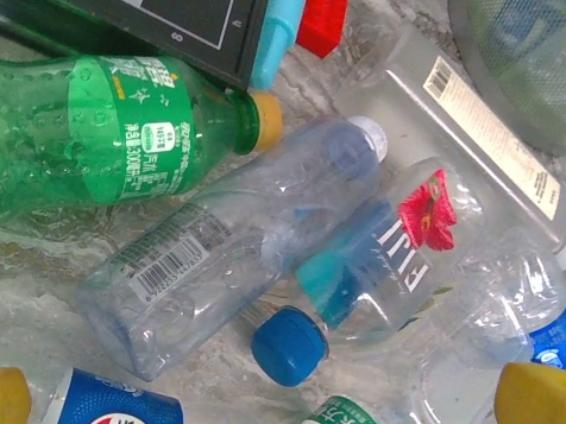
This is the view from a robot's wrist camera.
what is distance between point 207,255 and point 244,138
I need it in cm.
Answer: about 7.2 cm
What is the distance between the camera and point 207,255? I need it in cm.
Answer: about 17.7 cm
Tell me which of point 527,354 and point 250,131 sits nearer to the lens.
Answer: point 250,131
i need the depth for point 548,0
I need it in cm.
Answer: about 34.8 cm
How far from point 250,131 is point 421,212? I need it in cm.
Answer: about 10.1 cm
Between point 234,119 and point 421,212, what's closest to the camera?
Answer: point 234,119
